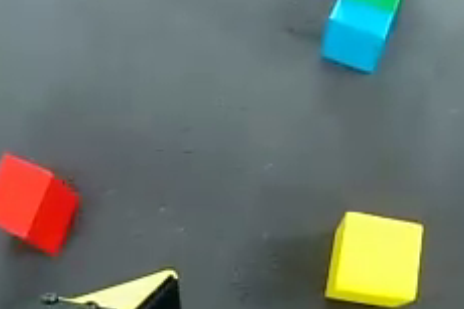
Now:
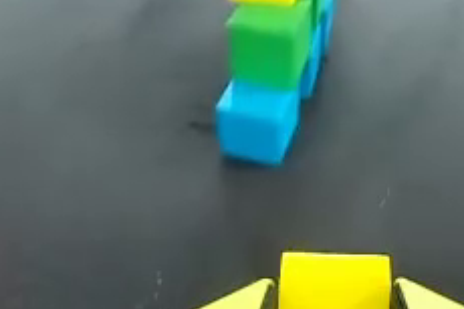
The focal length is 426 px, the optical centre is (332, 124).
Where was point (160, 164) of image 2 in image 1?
[263, 64]
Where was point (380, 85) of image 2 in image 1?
[449, 16]
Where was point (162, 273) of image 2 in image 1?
[272, 160]
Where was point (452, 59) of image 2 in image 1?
out of view
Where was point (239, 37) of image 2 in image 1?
out of view
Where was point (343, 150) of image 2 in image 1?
[422, 68]
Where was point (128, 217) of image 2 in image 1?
[236, 109]
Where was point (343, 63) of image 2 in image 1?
out of view
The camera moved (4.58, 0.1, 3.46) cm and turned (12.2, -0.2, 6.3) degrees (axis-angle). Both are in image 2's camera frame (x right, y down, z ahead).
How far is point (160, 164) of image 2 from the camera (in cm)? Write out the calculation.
Match in image 1: (263, 64)
Lens distortion: too large to triangulate
Estimated depth ≈ 19.3 cm
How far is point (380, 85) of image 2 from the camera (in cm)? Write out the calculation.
Match in image 1: (449, 16)
Lens distortion: too large to triangulate
Estimated depth ≈ 24.2 cm
